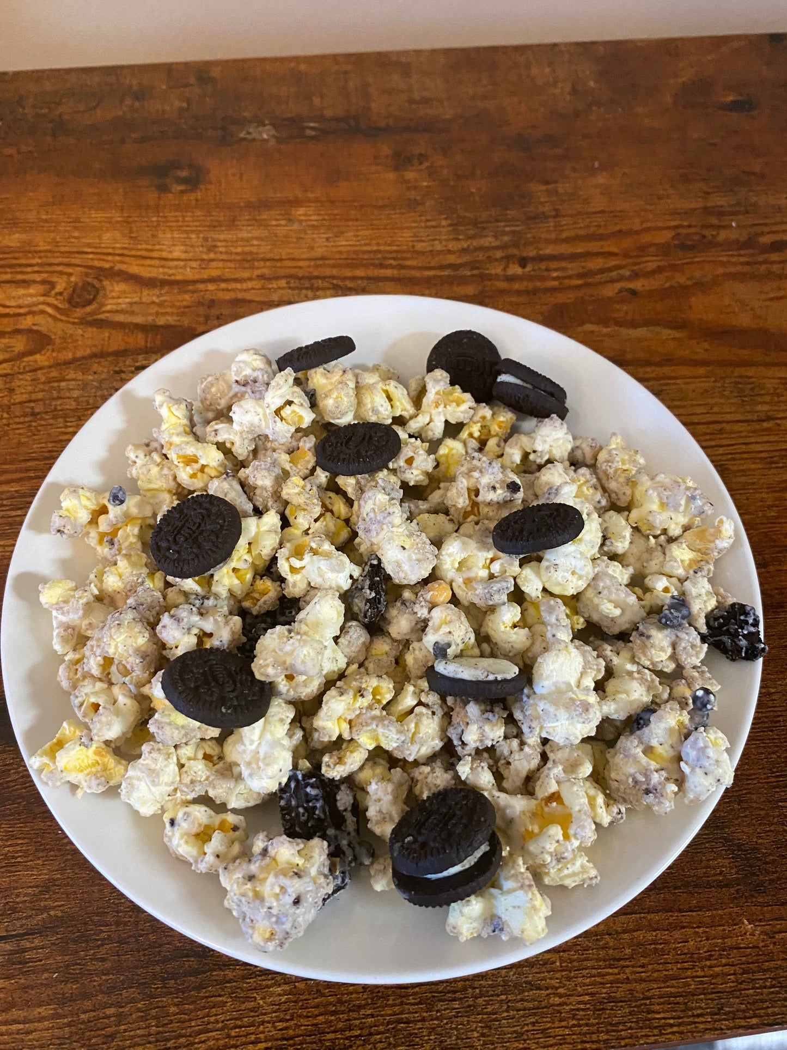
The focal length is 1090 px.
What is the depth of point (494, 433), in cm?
31.4
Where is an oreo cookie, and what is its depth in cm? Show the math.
Location: (445, 848)
Edges: (407, 900), (483, 795)
Size in pixels = √((483 - 407)² + (900 - 795)²) = 130 px
Actual size ≈ 2.9 cm
Depth = focal length × actual size / size in pixels = 1090 × 2.9 / 130 = 24.3 cm
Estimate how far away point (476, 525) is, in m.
0.298
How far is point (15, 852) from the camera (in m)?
0.301
